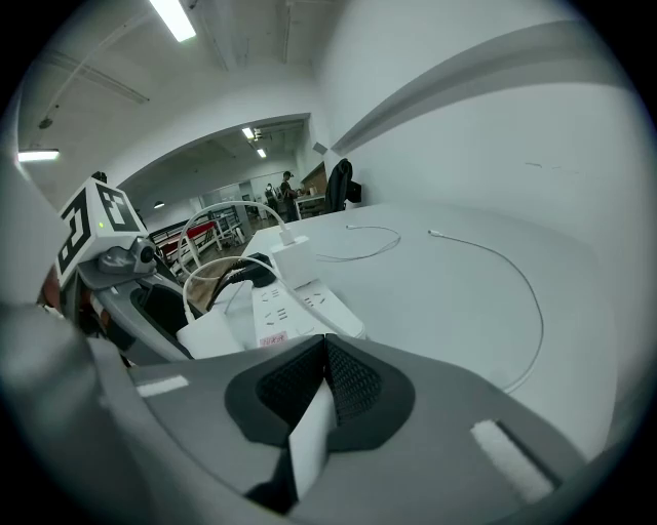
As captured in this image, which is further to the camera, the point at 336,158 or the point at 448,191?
the point at 336,158

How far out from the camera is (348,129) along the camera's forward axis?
140.9 cm

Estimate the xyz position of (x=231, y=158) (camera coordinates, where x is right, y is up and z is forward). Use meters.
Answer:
(-3.357, 3.426, 4.146)

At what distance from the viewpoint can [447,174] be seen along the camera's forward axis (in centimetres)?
74.5

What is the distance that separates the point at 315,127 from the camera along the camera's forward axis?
1.968m

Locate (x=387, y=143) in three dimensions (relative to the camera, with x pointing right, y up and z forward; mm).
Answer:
(520, 1058, 1158)

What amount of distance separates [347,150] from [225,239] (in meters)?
3.954

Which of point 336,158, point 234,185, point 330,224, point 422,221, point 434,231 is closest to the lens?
point 434,231

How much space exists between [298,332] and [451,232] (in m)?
0.434

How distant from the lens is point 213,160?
3929 millimetres

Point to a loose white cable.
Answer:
(519,270)

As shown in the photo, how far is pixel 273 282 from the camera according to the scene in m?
0.210

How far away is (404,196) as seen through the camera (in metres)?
1.188

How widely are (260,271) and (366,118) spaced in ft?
5.390

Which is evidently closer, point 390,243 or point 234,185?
point 390,243

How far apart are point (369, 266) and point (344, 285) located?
0.224 ft

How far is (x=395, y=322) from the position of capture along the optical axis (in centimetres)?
15.2

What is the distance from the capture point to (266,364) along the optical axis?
6.6cm
